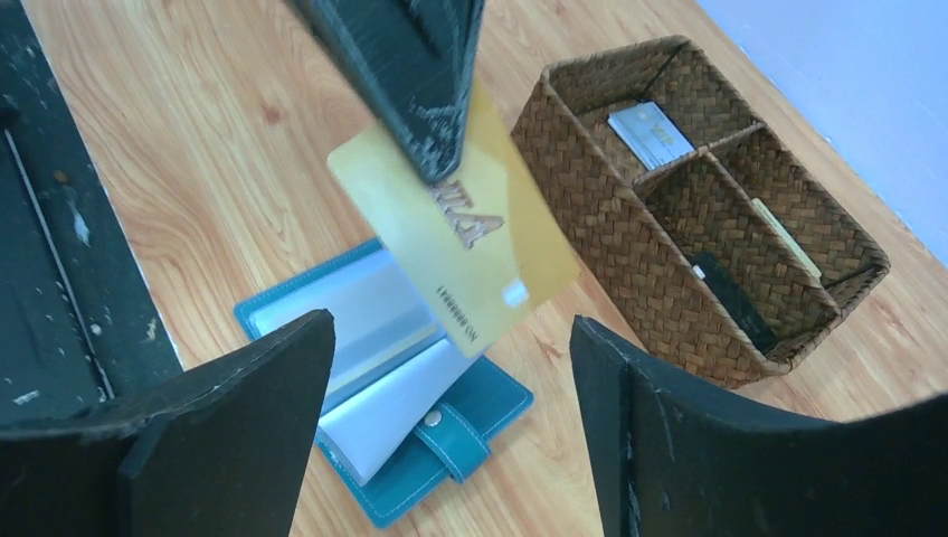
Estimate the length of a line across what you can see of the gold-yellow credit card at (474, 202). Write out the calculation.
True size ≈ 5.3 cm
Edges: (397, 259), (525, 166)
Apparent size = √((525 − 397)² + (259 − 166)²) = 158 px
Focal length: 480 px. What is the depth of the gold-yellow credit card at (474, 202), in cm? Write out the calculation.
Distance from the camera = focal length × true size / apparent size = 480 × 5.3 / 158 = 16.1 cm
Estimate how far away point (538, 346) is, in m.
0.332
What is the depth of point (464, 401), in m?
0.253
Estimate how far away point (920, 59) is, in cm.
49.4
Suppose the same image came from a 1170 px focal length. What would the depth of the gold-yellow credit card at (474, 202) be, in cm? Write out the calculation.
Distance from the camera = focal length × true size / apparent size = 1170 × 5.3 / 158 = 39.2 cm
